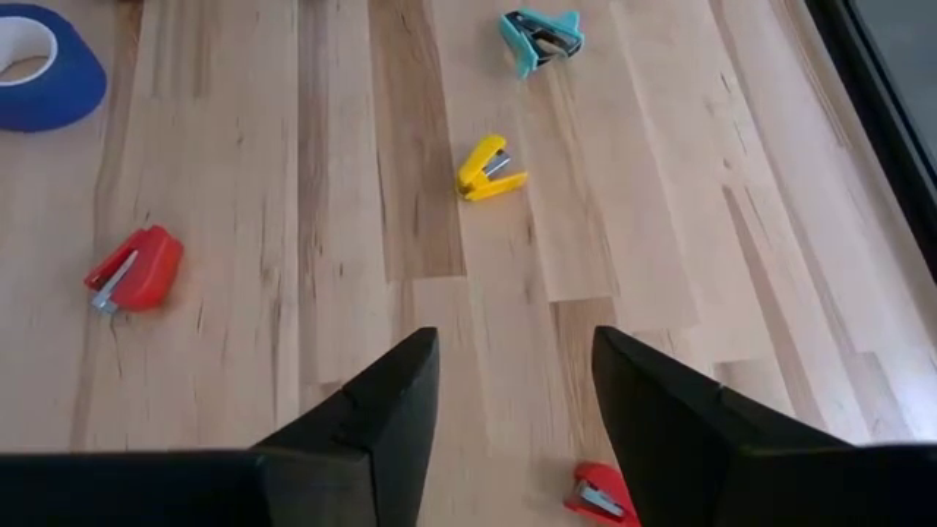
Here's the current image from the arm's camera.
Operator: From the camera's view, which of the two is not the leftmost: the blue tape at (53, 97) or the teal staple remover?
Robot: The teal staple remover
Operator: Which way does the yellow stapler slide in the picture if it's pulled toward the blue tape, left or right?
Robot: Left
